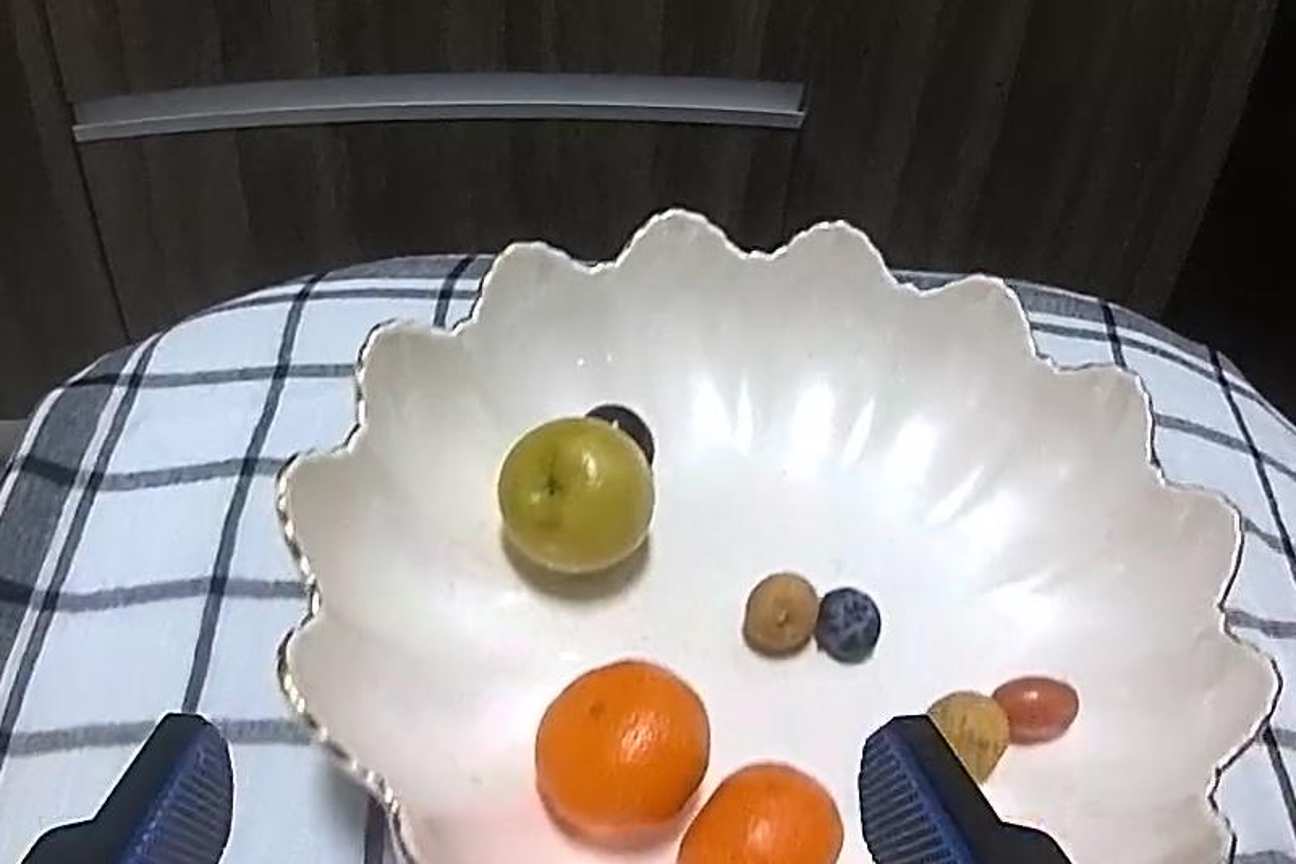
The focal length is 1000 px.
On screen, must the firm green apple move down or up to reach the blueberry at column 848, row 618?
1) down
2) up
1)
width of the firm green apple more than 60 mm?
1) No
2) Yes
1)
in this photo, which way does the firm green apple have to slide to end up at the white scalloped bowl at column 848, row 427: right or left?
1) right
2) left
1)
